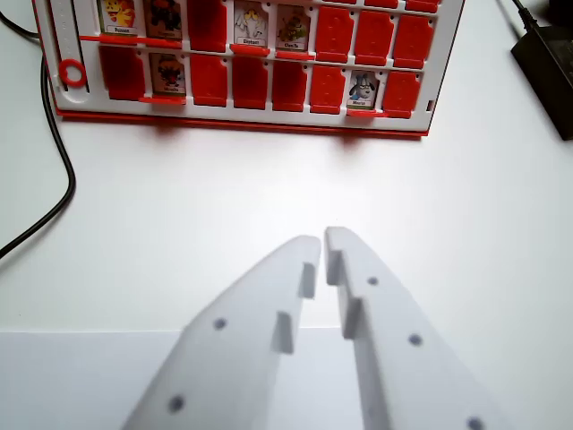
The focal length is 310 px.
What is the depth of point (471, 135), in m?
0.29
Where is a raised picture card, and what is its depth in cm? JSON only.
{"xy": [118, 15], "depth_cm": 21.8}
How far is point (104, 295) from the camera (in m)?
0.21
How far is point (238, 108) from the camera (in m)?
0.25
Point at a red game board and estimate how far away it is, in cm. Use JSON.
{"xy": [241, 120], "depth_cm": 25.7}
